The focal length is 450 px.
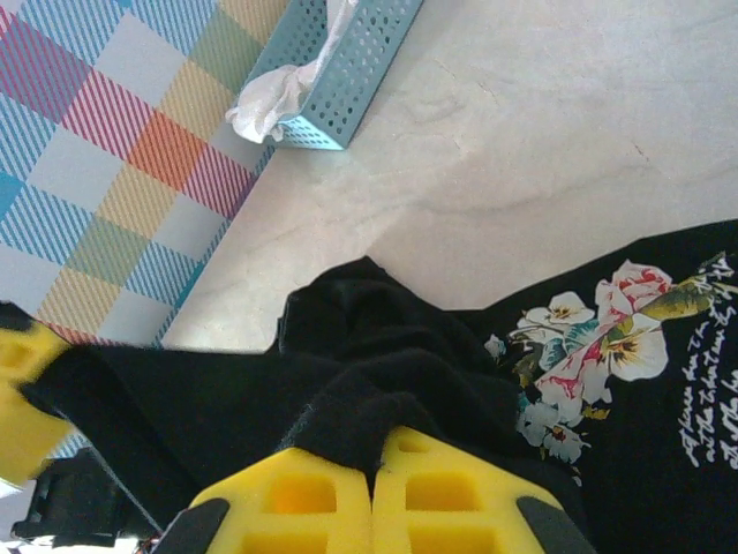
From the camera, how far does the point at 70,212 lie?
624 millimetres

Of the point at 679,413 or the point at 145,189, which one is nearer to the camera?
the point at 679,413

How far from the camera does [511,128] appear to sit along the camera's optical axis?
0.412 m

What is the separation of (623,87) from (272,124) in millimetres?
365

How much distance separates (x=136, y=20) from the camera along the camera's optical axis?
0.594m

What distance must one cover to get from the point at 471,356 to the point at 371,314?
9.5cm

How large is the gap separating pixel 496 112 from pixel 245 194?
0.468 metres

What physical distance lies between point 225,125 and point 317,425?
71.5 cm

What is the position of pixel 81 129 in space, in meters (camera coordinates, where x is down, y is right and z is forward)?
(-0.198, -0.377, 0.599)

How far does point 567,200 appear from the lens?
348mm

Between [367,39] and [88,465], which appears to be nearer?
[88,465]

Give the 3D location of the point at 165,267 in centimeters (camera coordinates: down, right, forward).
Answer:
(-1.8, -32.0, 72.9)

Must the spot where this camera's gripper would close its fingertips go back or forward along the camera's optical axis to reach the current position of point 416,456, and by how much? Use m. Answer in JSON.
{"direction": "back", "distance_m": 0.018}

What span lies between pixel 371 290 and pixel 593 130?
21.8 cm

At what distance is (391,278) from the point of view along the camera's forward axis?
0.415 m

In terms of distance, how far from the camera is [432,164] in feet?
1.514

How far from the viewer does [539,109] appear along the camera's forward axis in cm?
40.0

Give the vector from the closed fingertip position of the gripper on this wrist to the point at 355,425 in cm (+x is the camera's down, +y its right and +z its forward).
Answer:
(-0.9, -0.3, -1.3)

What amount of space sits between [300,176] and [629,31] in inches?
15.89

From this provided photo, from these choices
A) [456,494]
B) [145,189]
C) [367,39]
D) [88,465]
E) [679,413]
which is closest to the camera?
[456,494]

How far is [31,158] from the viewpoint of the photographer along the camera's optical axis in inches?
22.77

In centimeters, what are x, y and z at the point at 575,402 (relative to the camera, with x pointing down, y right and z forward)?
(6.9, 11.8, 25.1)

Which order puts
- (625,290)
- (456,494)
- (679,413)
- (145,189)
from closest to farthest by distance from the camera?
(456,494) < (679,413) < (625,290) < (145,189)

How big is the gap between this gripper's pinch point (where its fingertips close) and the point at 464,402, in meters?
0.121

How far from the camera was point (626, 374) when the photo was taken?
0.230 metres

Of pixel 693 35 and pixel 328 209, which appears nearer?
pixel 693 35

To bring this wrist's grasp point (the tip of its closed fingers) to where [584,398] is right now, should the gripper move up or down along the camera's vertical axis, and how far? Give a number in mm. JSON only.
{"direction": "down", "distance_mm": 31}
